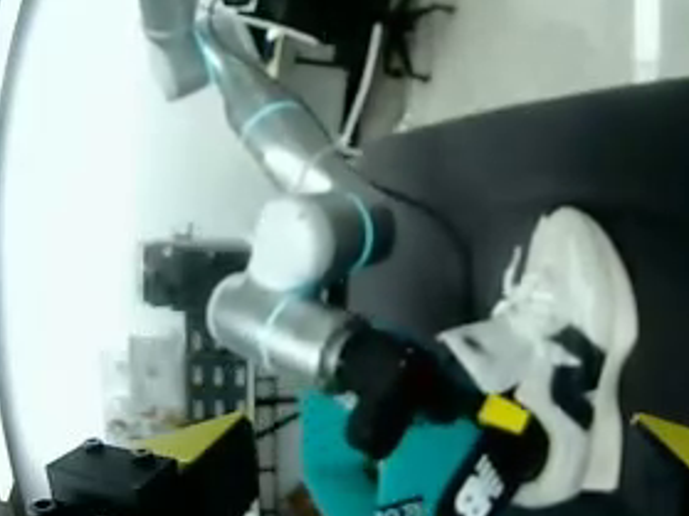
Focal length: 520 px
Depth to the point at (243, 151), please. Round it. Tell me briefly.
Depth: 11 feet.
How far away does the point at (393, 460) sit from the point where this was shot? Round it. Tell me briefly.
About 2 feet.
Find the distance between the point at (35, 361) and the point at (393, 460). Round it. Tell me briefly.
Approximately 11 feet.
